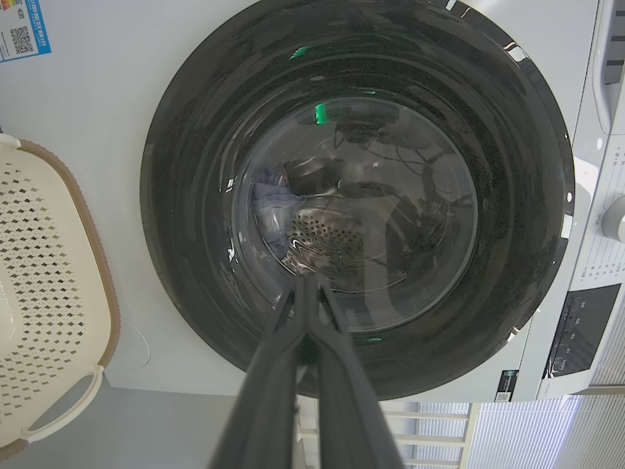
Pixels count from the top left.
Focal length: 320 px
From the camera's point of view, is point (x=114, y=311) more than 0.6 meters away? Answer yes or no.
No

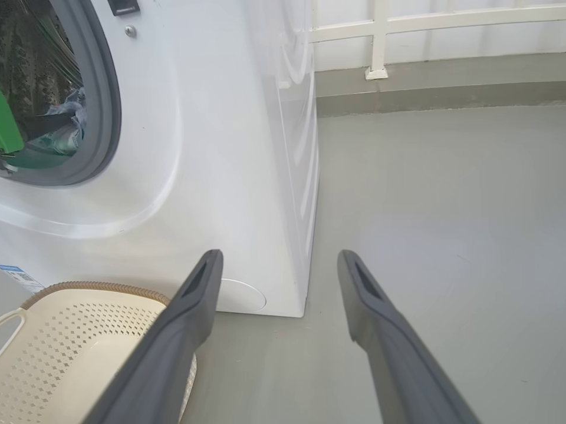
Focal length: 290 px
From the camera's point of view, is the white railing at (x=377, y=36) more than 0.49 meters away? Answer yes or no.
Yes

